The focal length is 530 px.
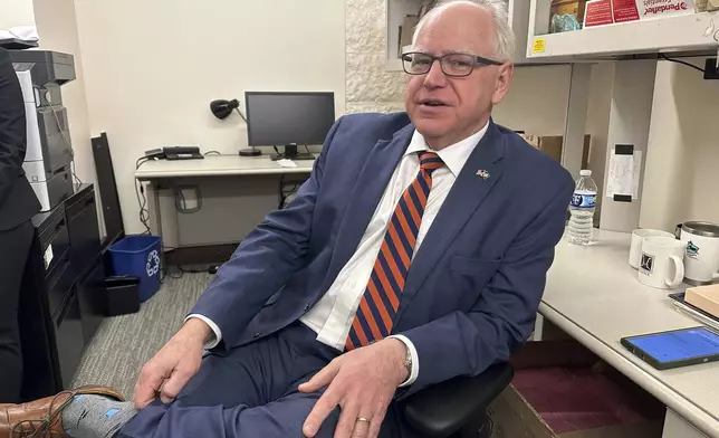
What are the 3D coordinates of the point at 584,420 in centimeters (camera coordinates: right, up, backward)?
(54, -49, -128)

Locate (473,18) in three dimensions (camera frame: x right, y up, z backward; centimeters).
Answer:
(26, 45, -121)

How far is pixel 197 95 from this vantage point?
3.68 meters

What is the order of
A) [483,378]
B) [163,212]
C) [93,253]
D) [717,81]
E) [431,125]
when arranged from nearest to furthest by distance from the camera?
[483,378] → [431,125] → [717,81] → [93,253] → [163,212]

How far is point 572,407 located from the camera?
4.42ft

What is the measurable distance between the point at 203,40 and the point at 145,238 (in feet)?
4.58

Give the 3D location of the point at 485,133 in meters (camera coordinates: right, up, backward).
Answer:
(0.31, 0.21, -1.32)

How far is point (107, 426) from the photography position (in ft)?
3.60

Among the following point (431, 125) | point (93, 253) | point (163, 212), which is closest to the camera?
point (431, 125)

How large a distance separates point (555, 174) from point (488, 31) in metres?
0.36

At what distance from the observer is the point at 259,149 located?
150 inches

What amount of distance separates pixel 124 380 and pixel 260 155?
6.13 feet

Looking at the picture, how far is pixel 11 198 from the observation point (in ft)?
5.71

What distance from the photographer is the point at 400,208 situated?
1.25 m

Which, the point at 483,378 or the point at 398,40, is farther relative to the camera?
the point at 398,40

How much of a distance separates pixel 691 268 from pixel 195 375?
1197 mm

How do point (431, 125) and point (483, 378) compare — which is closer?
point (483, 378)

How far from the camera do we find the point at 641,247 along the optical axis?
1.40 metres

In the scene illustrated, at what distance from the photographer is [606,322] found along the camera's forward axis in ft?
3.71

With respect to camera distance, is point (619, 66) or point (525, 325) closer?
point (525, 325)

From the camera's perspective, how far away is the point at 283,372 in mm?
1238

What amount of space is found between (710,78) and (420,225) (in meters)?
1.00

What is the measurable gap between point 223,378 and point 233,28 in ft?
9.98
